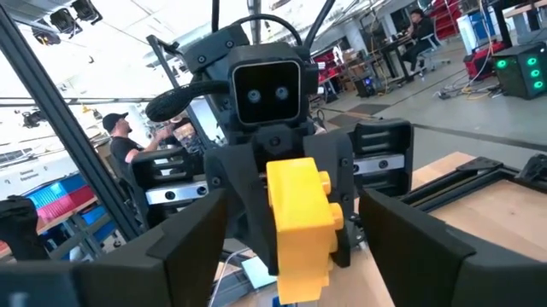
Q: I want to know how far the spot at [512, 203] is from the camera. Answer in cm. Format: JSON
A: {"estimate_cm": 47.7}
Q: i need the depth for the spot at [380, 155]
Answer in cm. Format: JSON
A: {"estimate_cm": 20.8}
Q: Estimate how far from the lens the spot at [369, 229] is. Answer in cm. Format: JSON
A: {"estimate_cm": 9.8}
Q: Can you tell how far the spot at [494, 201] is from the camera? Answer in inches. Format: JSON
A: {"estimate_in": 19.6}
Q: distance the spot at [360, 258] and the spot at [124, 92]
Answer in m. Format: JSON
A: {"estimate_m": 4.816}
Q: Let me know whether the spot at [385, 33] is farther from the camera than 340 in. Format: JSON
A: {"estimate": false}
